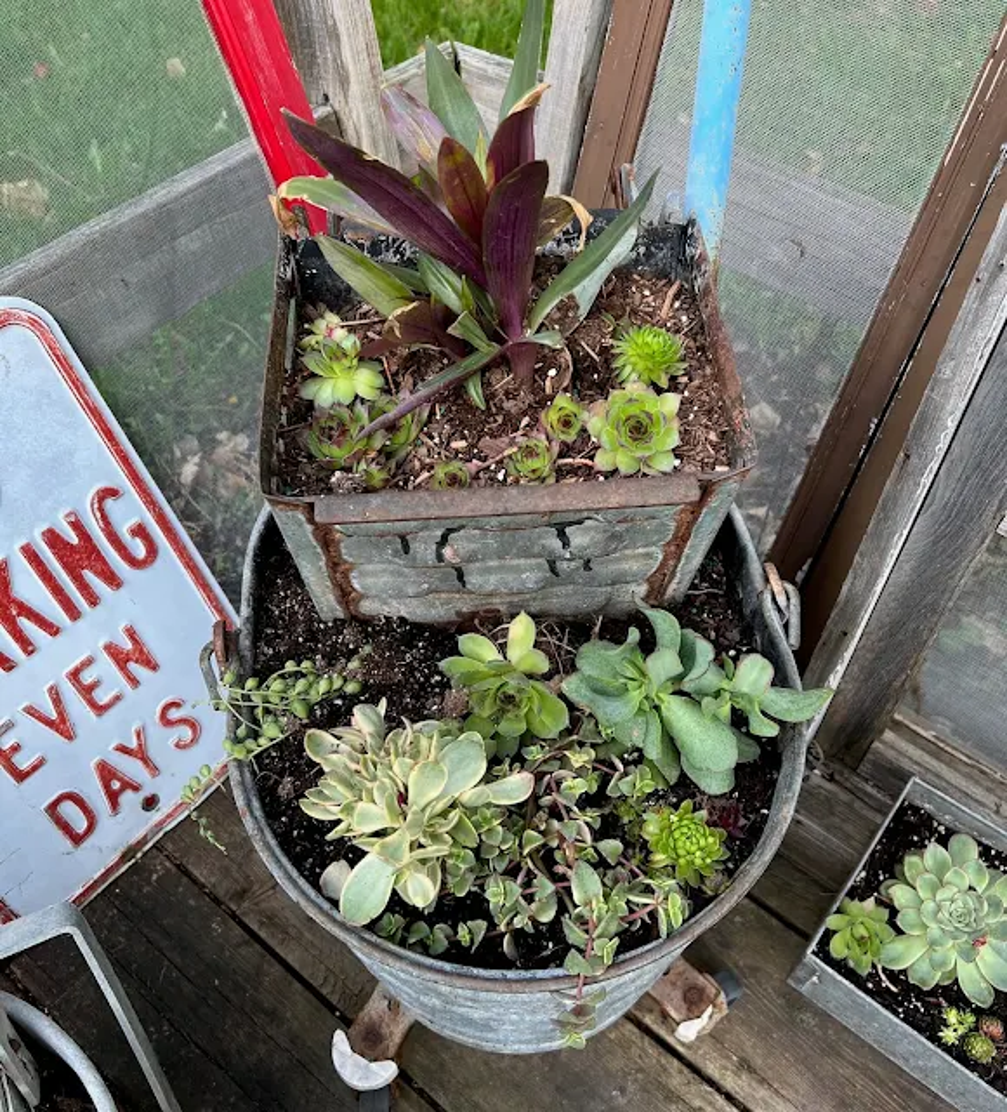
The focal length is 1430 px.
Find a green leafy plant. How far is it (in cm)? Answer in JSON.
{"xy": [681, 701], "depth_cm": 90.9}
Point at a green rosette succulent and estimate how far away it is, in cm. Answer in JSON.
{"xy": [403, 807], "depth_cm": 87.0}
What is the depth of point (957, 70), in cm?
103.6
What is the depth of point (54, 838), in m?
1.26
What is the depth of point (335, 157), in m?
0.78
